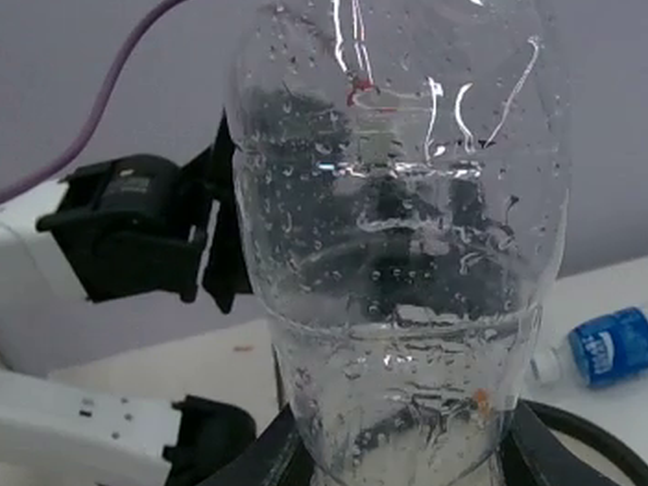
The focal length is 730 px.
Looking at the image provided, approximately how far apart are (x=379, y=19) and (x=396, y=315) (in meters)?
0.04

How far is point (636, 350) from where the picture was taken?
2.088 feet

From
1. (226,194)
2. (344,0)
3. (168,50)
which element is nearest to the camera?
(344,0)

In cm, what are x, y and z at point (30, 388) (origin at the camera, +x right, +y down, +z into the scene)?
(-20.4, 10.3, 52.9)

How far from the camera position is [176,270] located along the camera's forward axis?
0.42m

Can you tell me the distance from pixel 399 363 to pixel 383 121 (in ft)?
0.13

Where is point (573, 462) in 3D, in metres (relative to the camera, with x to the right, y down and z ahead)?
(0.035, 0.031, 0.096)

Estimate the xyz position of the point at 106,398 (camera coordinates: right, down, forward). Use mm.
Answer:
(-158, 114, 547)

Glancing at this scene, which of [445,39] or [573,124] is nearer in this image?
[445,39]

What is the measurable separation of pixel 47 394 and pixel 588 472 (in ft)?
1.64

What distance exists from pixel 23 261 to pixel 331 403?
350 mm

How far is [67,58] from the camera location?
2.263ft

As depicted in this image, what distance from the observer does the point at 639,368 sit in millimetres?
644

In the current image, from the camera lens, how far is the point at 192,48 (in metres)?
0.70

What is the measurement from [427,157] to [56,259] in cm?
35.3

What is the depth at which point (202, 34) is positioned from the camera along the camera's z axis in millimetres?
688

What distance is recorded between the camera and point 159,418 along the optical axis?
1.792ft

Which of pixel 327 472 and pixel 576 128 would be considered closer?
pixel 327 472

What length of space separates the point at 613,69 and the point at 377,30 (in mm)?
702

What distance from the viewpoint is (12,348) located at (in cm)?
87.7

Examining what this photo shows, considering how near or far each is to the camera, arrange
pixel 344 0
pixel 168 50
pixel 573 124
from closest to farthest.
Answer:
pixel 344 0, pixel 168 50, pixel 573 124

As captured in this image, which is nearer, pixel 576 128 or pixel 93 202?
pixel 93 202

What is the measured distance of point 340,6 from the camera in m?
0.11
